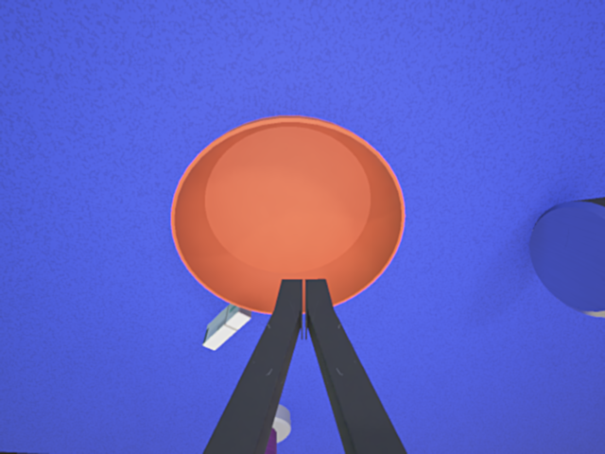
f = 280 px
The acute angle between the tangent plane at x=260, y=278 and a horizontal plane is 63°.
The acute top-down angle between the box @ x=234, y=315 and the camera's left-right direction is 48°.
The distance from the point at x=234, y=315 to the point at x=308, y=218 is 10.9 centimeters.
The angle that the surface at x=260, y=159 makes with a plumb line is 90°.
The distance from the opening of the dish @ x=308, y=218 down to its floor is 3.5 centimeters.
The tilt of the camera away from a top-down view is 33°.
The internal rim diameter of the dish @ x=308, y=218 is 14.4 centimeters.
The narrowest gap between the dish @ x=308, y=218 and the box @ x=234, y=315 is 2.8 centimeters.
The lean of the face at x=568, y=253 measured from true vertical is 0°.
